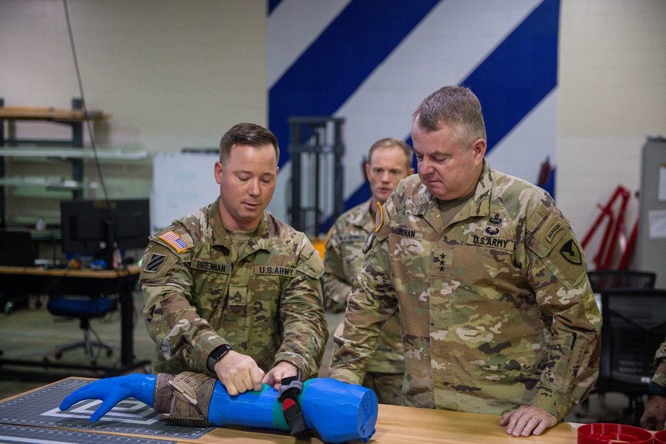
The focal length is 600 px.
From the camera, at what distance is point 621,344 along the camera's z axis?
10.0ft

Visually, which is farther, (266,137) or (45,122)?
(45,122)

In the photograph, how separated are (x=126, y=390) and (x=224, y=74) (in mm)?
6271

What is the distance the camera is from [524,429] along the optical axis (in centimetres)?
135

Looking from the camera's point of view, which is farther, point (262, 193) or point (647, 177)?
point (647, 177)

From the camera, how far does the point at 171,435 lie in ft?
4.41

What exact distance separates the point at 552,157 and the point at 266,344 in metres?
5.29

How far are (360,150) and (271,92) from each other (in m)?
1.31

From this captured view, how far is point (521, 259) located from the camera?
1.47 metres

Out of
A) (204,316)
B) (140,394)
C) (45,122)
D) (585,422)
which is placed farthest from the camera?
(45,122)

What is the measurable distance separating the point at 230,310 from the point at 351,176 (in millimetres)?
5228

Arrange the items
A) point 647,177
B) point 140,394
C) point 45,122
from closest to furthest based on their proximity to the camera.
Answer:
point 140,394
point 647,177
point 45,122

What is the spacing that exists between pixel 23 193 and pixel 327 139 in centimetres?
411

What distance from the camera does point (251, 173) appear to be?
167 cm

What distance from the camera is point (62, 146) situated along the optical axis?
7.62 m

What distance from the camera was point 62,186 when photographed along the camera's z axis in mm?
7125

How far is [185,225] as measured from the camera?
176cm

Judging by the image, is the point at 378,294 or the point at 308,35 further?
the point at 308,35

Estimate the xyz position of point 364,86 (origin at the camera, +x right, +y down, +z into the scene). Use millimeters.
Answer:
(361, -1551, 6801)

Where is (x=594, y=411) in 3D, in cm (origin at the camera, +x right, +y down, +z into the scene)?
(170, 123, 387)

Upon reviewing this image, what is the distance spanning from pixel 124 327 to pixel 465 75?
4.38 metres

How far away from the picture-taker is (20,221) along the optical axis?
780 cm

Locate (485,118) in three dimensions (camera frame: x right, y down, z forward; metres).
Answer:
(1.65, -1.11, 6.42)
